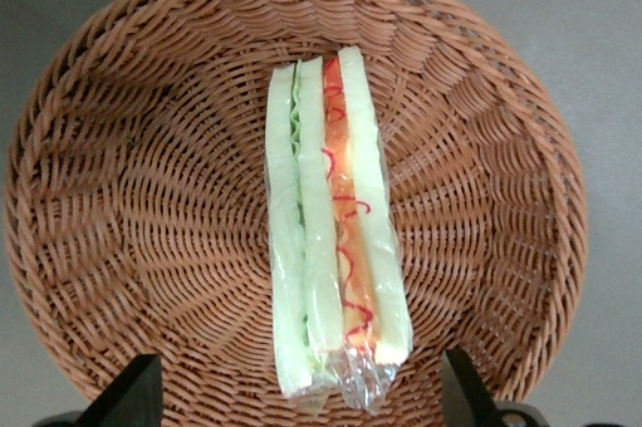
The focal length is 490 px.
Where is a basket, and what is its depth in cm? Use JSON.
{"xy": [118, 202], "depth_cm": 28.0}
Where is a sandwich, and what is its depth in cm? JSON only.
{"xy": [331, 227], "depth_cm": 19.0}
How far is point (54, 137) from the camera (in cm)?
23.4
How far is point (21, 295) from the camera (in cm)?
25.3
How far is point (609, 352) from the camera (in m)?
0.325
